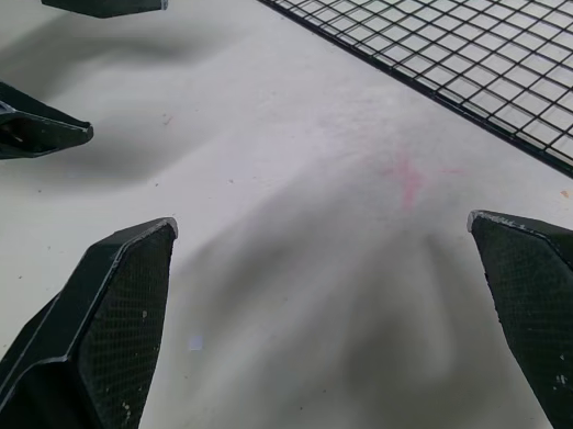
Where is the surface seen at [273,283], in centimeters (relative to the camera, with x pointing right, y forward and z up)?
(-0.4, 13.8, -2.2)

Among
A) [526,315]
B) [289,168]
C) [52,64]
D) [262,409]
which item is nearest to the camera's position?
[526,315]

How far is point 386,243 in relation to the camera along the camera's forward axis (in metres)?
0.143

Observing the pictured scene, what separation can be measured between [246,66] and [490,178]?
12.3 cm

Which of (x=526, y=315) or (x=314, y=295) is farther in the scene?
(x=314, y=295)

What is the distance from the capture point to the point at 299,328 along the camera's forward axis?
129 millimetres

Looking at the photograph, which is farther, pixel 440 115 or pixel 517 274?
pixel 440 115

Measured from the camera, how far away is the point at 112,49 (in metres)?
0.228

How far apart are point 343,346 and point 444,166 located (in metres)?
0.078

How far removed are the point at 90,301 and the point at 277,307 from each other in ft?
0.251

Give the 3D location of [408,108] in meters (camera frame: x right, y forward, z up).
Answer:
(0.051, 0.181, 0.045)

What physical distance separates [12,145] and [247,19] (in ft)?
0.514

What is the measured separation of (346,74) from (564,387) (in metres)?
0.161

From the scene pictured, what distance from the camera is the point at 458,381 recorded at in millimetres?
113

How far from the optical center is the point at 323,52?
212 mm

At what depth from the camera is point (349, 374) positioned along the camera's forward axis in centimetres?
11.9

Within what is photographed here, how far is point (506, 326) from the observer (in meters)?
0.089

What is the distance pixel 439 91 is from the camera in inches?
7.27

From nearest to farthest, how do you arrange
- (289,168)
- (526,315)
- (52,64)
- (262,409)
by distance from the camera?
(526,315) → (262,409) → (289,168) → (52,64)

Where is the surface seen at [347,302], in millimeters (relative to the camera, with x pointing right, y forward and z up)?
(18, 132, -27)

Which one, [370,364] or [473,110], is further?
[473,110]

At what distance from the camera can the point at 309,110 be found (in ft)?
0.615

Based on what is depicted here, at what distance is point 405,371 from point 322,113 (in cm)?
11.1
